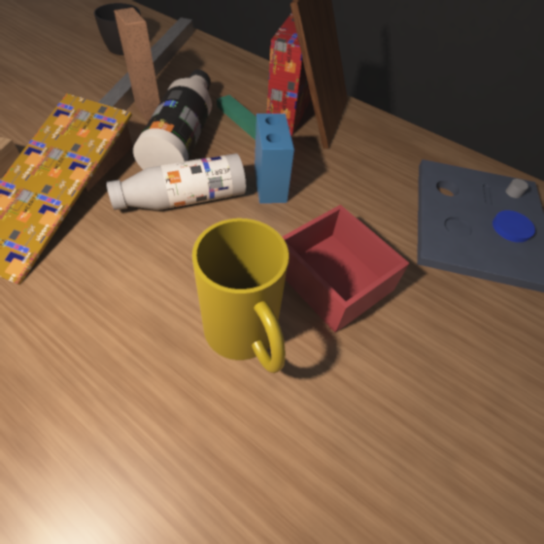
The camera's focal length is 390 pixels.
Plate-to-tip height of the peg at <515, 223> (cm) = 0.7
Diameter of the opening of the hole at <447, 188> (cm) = 2.8
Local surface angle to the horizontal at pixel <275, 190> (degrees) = 90
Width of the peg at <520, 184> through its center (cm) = 1.9
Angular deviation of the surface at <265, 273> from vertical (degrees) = 0
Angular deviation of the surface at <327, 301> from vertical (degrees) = 0
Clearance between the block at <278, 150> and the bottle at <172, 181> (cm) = 1.6
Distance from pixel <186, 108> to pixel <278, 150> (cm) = 14.6
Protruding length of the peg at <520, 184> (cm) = 1.4
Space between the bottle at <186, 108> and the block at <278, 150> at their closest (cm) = 7.4
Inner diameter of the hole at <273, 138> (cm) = 1.6
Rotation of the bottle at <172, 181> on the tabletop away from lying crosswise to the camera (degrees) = 19
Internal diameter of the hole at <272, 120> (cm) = 1.6
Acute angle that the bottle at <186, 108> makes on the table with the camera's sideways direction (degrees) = 81
